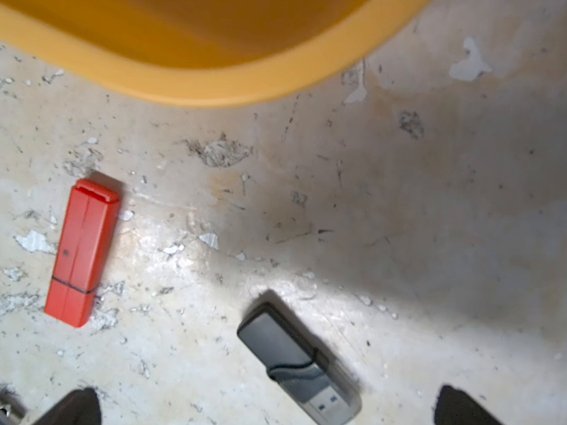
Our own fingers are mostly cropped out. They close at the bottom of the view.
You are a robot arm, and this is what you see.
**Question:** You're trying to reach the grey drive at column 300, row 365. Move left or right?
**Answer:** right

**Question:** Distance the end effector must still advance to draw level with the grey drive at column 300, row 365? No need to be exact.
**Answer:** approx. 0.03 metres

